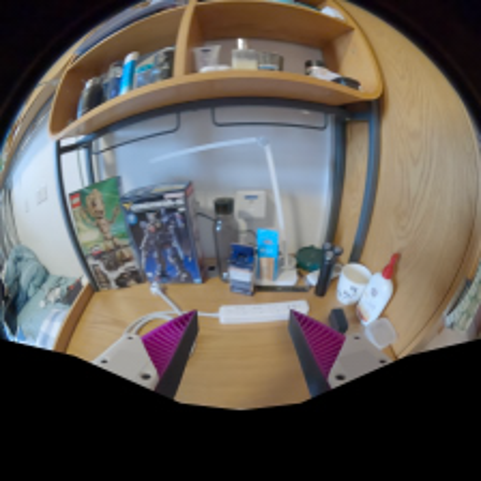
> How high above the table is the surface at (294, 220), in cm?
12.3 centimeters
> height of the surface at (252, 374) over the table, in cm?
0.0 centimeters
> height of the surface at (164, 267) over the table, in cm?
7.2 centimeters
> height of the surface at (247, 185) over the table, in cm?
25.8 centimeters
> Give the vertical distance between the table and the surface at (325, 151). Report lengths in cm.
38.0 centimeters
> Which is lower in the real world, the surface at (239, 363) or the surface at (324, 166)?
the surface at (239, 363)
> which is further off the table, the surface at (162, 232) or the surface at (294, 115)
the surface at (294, 115)
